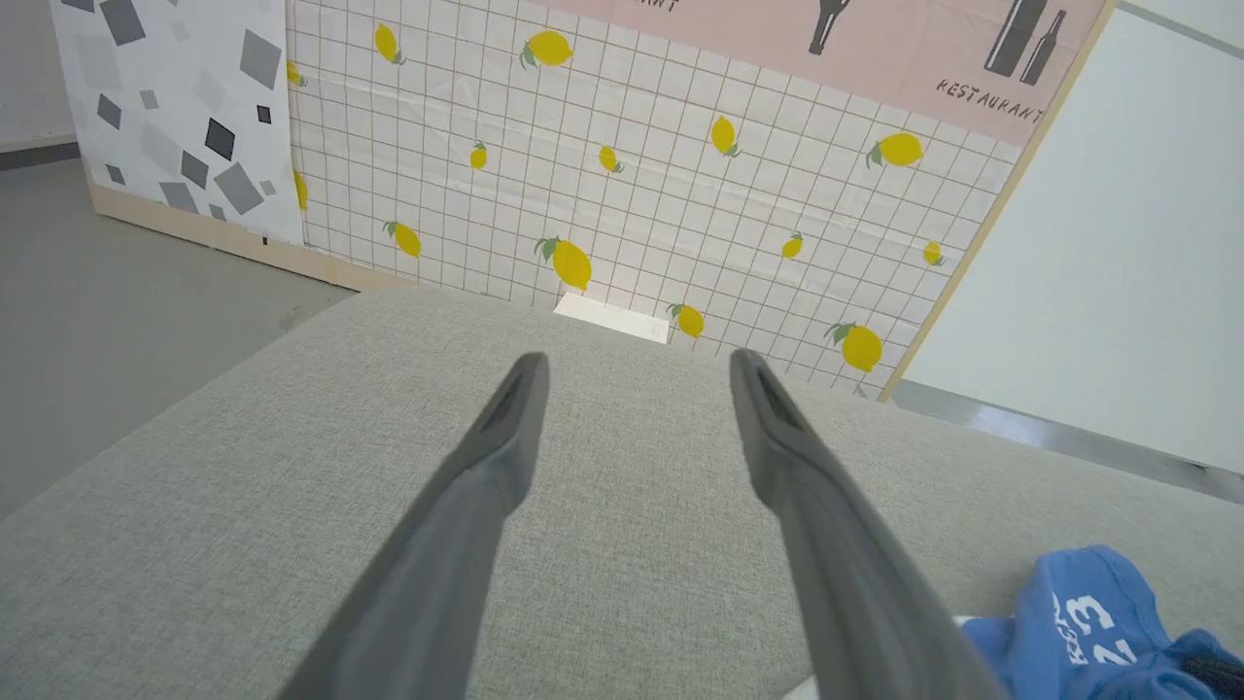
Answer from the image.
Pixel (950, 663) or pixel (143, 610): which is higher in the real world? pixel (950, 663)
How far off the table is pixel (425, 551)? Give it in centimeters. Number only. 14.2
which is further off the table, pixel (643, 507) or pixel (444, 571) pixel (444, 571)
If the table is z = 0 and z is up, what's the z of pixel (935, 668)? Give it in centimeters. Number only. 15.3
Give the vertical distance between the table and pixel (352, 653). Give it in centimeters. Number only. 14.3
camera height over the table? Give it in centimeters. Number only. 20.2
